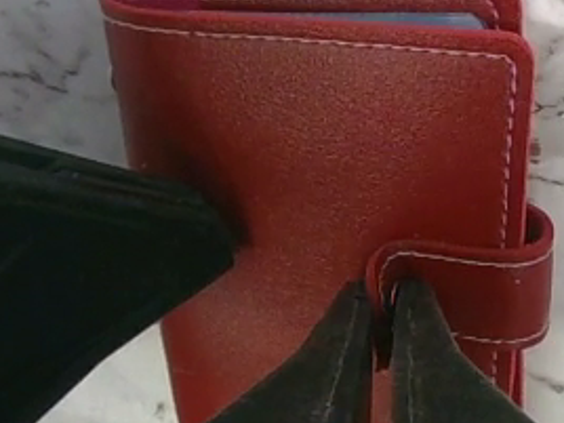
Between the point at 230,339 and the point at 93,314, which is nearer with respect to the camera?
the point at 93,314

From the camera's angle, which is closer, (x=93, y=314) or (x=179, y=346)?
(x=93, y=314)

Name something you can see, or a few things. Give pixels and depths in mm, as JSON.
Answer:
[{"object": "strap", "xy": [470, 285], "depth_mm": 140}]

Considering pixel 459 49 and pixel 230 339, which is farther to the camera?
pixel 230 339

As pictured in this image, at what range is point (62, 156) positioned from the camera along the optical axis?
14.0cm

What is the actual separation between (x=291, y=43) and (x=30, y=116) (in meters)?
0.071

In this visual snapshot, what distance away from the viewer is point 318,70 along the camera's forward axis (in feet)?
0.442

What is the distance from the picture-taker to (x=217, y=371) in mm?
174

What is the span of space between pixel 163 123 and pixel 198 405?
0.213 ft

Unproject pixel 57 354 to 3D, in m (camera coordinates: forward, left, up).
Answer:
(0.135, 0.034, -0.022)

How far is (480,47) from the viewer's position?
0.405ft

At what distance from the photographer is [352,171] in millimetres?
141

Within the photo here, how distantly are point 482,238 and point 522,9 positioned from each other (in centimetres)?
4.0

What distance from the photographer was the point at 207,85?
5.64 inches

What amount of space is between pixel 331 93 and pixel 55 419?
133 millimetres

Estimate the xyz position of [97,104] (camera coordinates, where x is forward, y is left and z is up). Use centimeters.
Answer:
(17.4, 3.6, 2.2)

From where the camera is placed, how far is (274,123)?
14.2 centimetres

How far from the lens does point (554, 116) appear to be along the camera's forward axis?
0.465ft
